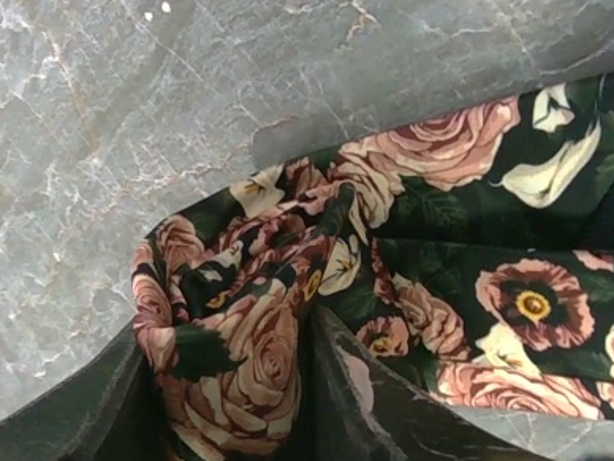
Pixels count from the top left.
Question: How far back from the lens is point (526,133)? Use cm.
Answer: 13.7 cm

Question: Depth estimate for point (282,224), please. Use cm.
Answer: 16.1 cm

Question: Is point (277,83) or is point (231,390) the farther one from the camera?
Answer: Point (277,83)

